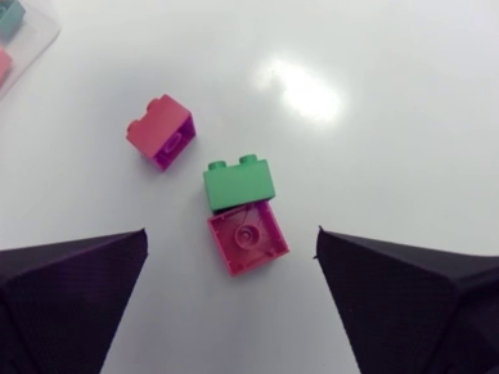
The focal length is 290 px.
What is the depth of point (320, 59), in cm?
19.2
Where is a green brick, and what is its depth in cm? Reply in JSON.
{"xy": [238, 184], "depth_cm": 13.7}
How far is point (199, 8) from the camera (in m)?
0.200
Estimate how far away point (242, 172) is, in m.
0.139
